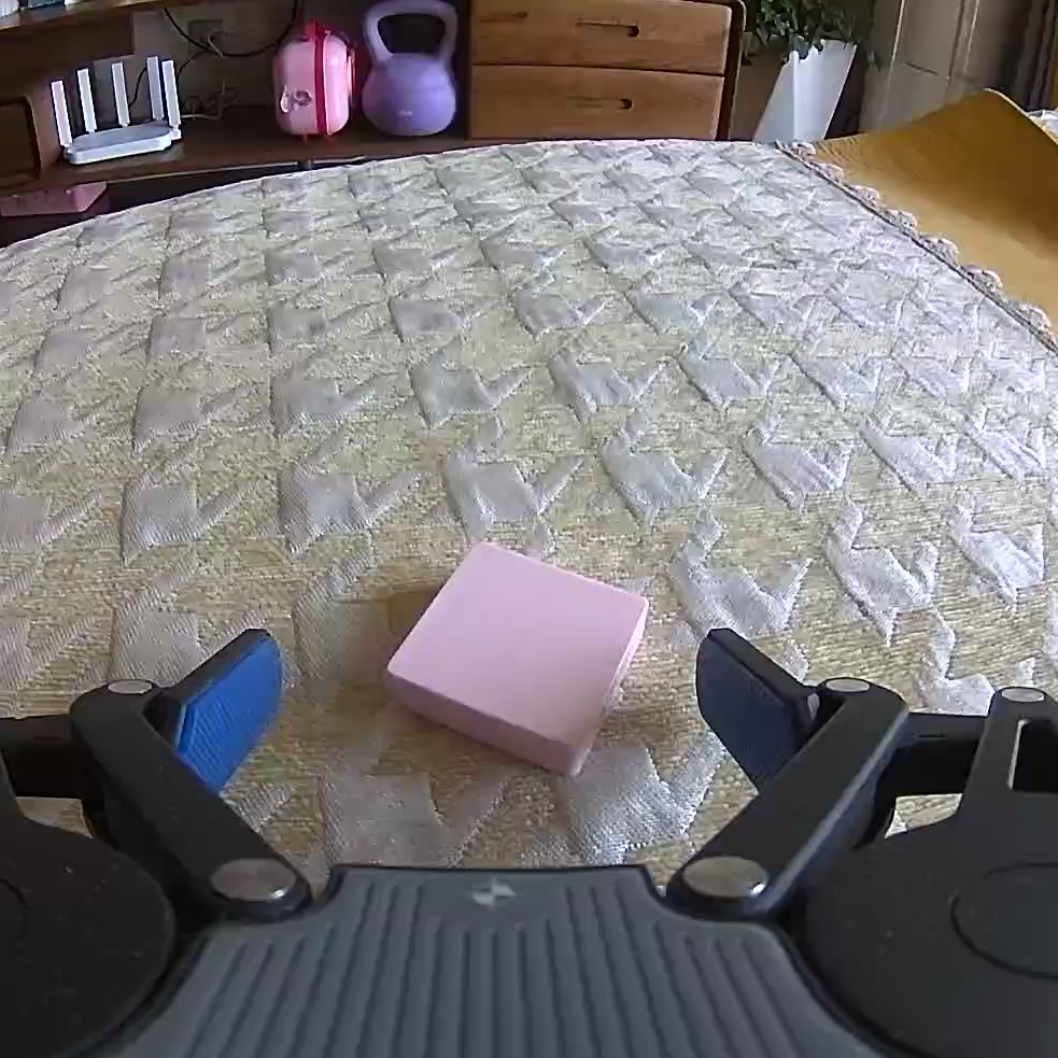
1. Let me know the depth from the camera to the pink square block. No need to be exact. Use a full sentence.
The pink square block sits 15 centimeters from the camera.
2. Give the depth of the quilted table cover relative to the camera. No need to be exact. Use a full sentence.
The quilted table cover appears at a camera distance of 27 centimeters.
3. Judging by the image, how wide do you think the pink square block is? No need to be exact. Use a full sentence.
The breadth of the pink square block is about 4 centimeters.
